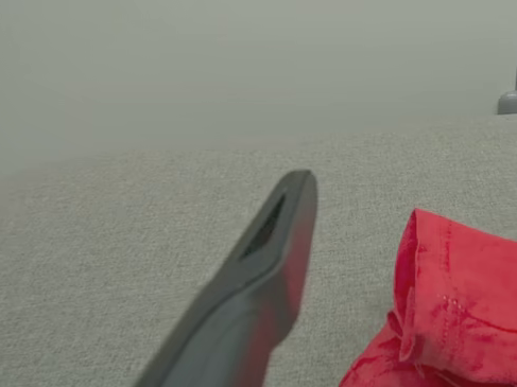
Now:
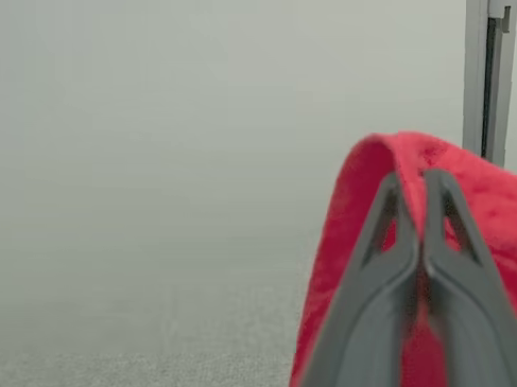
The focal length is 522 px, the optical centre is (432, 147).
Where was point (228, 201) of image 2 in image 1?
[298, 93]
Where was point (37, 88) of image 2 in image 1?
out of view
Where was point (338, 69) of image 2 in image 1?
out of view
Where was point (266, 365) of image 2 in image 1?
[345, 186]
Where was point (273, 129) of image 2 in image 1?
[340, 25]
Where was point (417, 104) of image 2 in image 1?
[477, 6]
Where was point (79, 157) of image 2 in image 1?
[166, 44]
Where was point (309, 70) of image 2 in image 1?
out of view
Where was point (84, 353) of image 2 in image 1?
[191, 175]
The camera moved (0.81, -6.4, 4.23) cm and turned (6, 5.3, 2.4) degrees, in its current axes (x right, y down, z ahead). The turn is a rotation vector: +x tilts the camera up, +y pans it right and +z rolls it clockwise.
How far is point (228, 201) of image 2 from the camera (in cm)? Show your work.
In image 1: (298, 93)
Lens distortion: small
Corrected for the turn = (298, 93) rotated by (-6, -5.3, -2.4) degrees = (245, 154)
Shift in y = 154 - 201 = -47 px
Pixels from centre = 154 - 147 = 7 px
Depth = (focal length × move down - pixels from centre × move ahead) / shift = (522 × (-6.4) - 7 × 4.23) / (-47) = (-3340.8 - 29.61) / (-47) = -3370.41 / (-47) = 71.7 cm
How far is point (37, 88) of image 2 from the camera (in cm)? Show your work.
In image 1: out of view, so can't triangulate
Depth ≈ 59.3 cm
